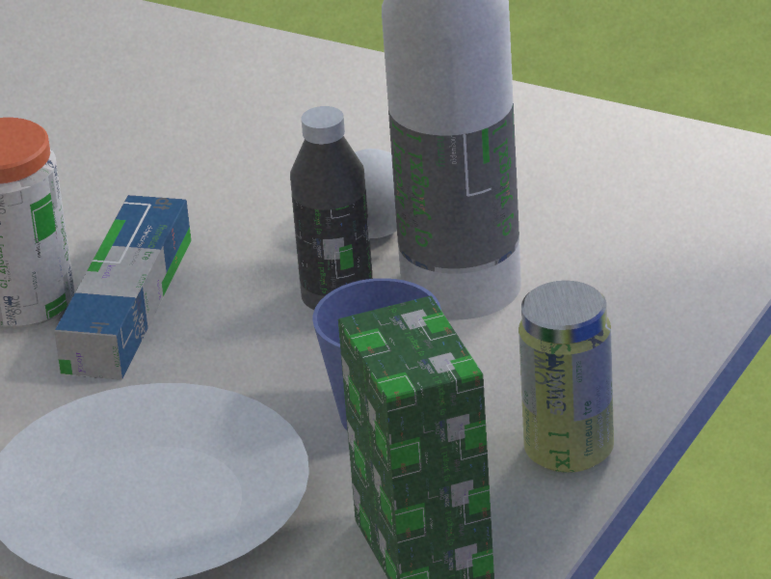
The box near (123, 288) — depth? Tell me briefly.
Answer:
About 2.22 m.
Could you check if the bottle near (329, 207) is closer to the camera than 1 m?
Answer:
no
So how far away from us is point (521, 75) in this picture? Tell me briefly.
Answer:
Point (521, 75) sits about 4.21 m away.
